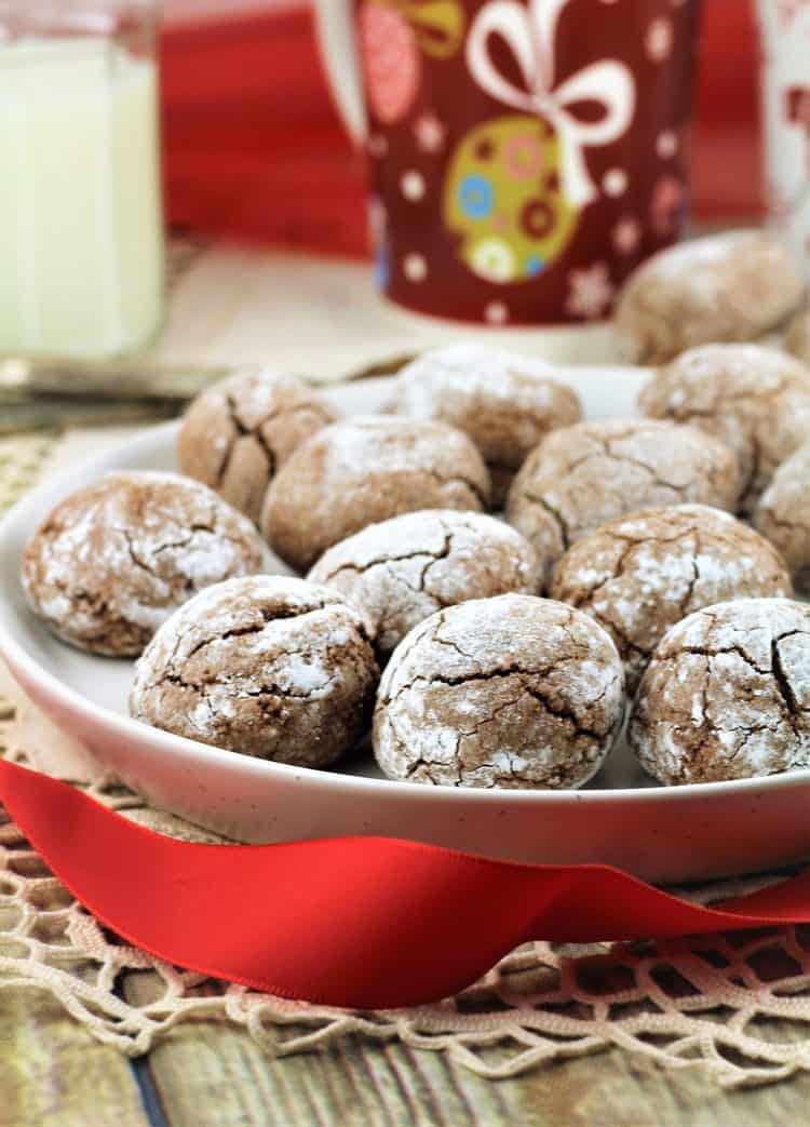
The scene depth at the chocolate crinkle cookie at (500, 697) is 38.6 cm.
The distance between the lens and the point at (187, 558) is 45.9 cm.
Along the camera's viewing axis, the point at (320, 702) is 40.2 cm out.
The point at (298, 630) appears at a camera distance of 40.6 cm.
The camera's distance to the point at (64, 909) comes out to 39.2 cm.
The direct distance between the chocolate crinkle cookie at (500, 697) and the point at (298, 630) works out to 4.1 cm.
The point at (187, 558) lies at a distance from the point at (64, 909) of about 9.1 cm.
